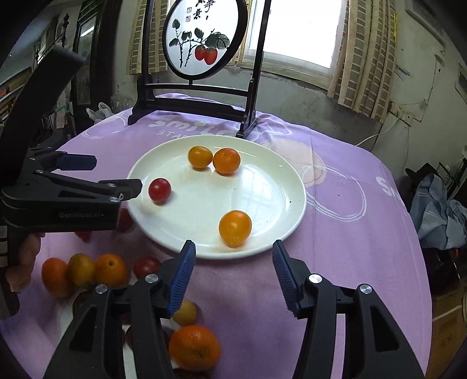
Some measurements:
Of the mandarin seen at (x=194, y=347) and the white plate seen at (x=277, y=172), the one with the larger depth is the white plate.
In the depth comparison of the yellow-orange kumquat seen at (x=200, y=156) and the red cherry tomato seen at (x=160, y=190), the closer one is the red cherry tomato.
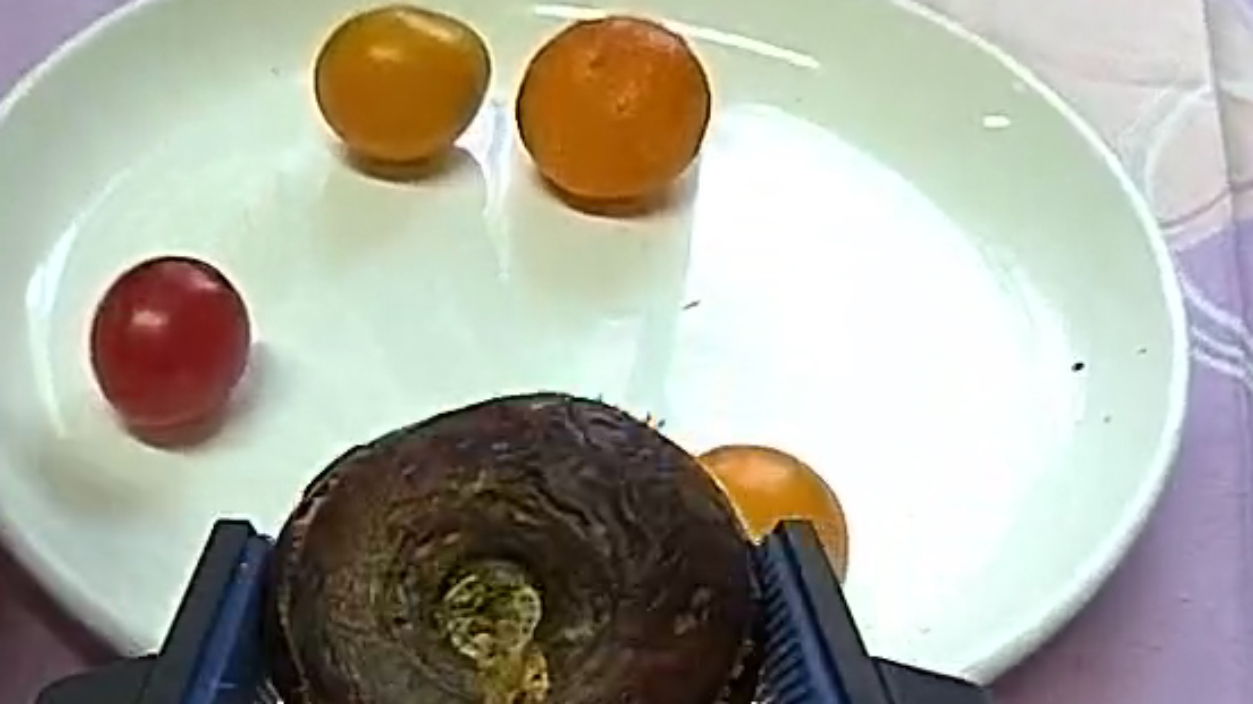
Of the red tomato seen at (x=171, y=344) and the dark brown round fruit seen at (x=511, y=623), the one with the larger depth is the red tomato.
